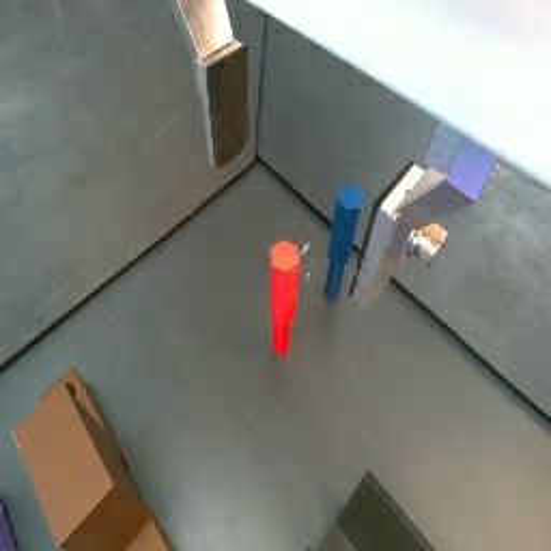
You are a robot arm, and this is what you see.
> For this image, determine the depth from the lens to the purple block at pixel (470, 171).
0.088 metres
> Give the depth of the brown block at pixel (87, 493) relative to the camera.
0.169 metres
